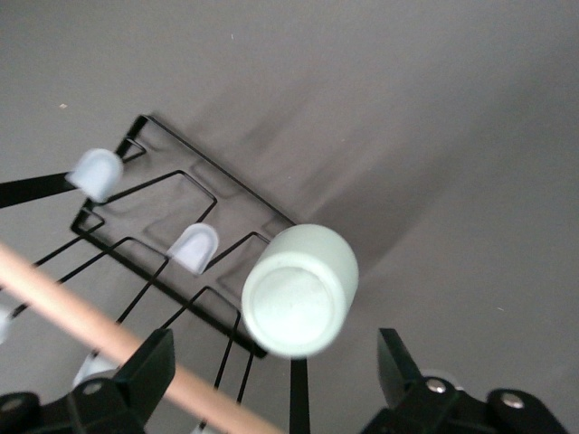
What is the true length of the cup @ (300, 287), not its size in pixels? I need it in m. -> Approximately 0.086 meters.
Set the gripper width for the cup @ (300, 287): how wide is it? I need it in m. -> 0.055 meters wide.
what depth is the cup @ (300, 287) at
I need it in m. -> Maybe 0.187 meters.
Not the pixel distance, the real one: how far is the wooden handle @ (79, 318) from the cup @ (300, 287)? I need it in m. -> About 0.106 meters.
